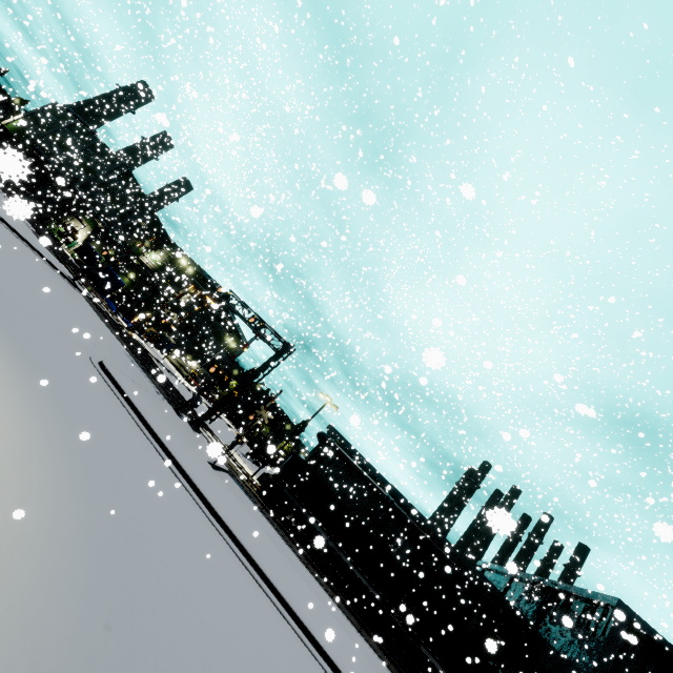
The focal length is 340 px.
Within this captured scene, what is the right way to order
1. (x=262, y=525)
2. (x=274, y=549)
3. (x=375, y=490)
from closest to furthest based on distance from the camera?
(x=274, y=549) → (x=262, y=525) → (x=375, y=490)

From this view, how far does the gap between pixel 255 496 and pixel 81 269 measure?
78.1 ft

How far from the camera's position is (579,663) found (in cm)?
2894

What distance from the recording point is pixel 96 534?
5.79 meters

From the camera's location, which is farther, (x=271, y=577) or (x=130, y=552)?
(x=271, y=577)

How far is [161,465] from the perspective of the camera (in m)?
11.8

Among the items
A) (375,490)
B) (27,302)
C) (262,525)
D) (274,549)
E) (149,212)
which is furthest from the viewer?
(149,212)

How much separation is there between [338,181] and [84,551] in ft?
21.6

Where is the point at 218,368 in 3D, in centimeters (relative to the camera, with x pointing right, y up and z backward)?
(-816, -221, -2320)

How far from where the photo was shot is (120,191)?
5438 cm

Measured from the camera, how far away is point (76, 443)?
25.3 feet

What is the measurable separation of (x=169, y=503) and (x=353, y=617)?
16325mm

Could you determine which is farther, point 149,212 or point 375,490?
point 149,212

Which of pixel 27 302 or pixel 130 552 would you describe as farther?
pixel 27 302

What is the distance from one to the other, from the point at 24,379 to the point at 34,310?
273 inches

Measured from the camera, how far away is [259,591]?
10.5m

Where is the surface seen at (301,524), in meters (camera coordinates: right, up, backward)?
(-2.65, -14.10, -25.28)

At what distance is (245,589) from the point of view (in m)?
9.69

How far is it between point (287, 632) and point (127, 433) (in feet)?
26.0

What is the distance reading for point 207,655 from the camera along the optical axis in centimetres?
587

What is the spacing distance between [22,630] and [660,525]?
6.58 meters

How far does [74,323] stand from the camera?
1752 cm

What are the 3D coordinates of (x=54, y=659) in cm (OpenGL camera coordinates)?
(-301, -344, -358)
